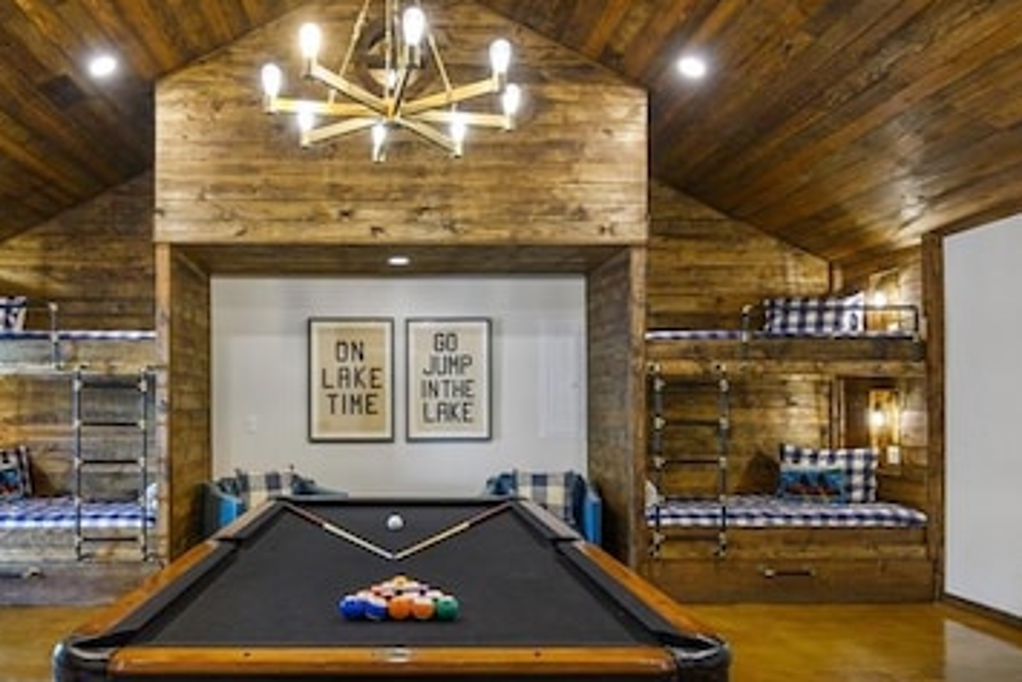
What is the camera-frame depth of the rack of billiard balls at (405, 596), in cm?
202.9
